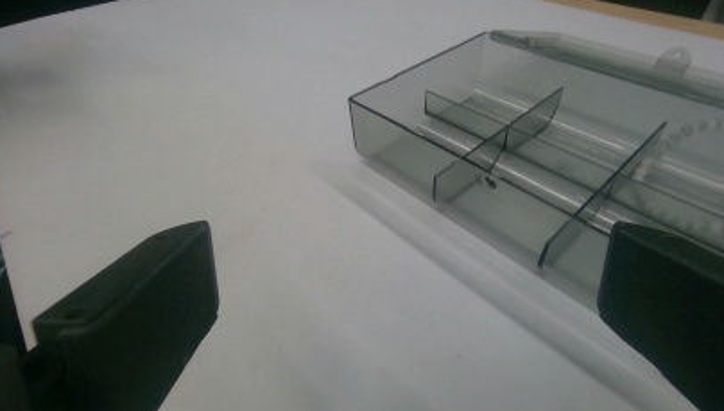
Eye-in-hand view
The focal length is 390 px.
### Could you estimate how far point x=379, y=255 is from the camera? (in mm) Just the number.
187

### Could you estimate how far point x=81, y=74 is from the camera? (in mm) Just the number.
363

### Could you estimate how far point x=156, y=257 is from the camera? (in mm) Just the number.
71

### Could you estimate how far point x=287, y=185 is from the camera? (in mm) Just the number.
229

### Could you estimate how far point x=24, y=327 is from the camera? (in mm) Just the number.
171

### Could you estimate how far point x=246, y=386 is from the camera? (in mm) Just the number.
146

